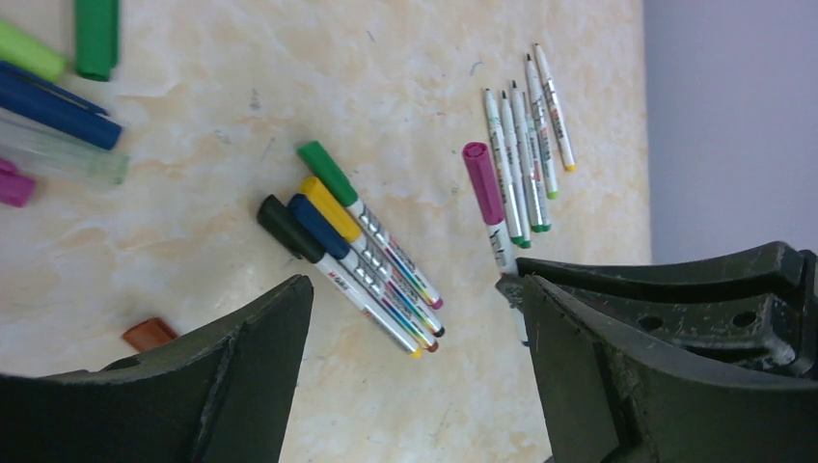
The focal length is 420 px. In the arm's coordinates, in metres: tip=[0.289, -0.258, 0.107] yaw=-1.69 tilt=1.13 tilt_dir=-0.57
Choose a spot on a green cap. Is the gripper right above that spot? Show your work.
Green cap: pixel (313, 154)
Spot straight below the gripper: (293, 279)
Gap right in the image ≈ 0.003 m
Gap up in the image ≈ 0.065 m
Image right, in the arm's axes = (cos(yaw), sin(yaw)) = (cos(-1.69), sin(-1.69)) = (-0.119, -0.993)
Image up, in the arm's axes = (-sin(yaw), cos(yaw)) = (0.993, -0.119)
Move = gap right × image right + gap up × image up = 0.003 × (-0.119, -0.993) + 0.065 × (0.993, -0.119) = (0.064, -0.011) m
New position = tip + move = (0.289, -0.258) + (0.064, -0.011) = (0.353, -0.269) m
Distance to move = √(0.064² + (-0.011)²) = 0.065 m
Lined up (within 0.02 m)? 0.065 ≥ 0.02, so no
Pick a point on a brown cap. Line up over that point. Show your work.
Brown cap: pixel (151, 333)
Spot straight below the gripper: (293, 279)
Gap right in the image ≈ -0.065 m
Gap up in the image ≈ -0.020 m
Image right, in the arm's axes = (cos(yaw), sin(yaw)) = (cos(-1.69), sin(-1.69)) = (-0.119, -0.993)
Image up, in the arm's axes = (-sin(yaw), cos(yaw)) = (0.993, -0.119)
Move = gap right × image right + gap up × image up = -0.065 × (-0.119, -0.993) + (-0.020) × (0.993, -0.119) = (-0.012, 0.067) m
New position = tip + move = (0.289, -0.258) + (-0.012, 0.067) = (0.277, -0.191) m
Distance to move = √((-0.012)² + 0.067²) = 0.068 m
Lined up before moving (within 0.02 m)? 0.068 ≥ 0.02, so no
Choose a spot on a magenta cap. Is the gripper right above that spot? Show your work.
Magenta cap: pixel (476, 149)
Spot straight below the gripper: (293, 279)
Gap right in the image ≈ 0.045 m
Gap up in the image ≈ 0.060 m
Image right, in the arm's axes = (cos(yaw), sin(yaw)) = (cos(-1.69), sin(-1.69)) = (-0.119, -0.993)
Image up, in the arm's axes = (-sin(yaw), cos(yaw)) = (0.993, -0.119)
Move = gap right × image right + gap up × image up = 0.045 × (-0.119, -0.993) + 0.060 × (0.993, -0.119) = (0.054, -0.052) m
New position = tip + move = (0.289, -0.258) + (0.054, -0.052) = (0.343, -0.310) m
Distance to move = √(0.054² + (-0.052)²) = 0.075 m
Lined up (within 0.02 m)? 0.075 ≥ 0.02, so no
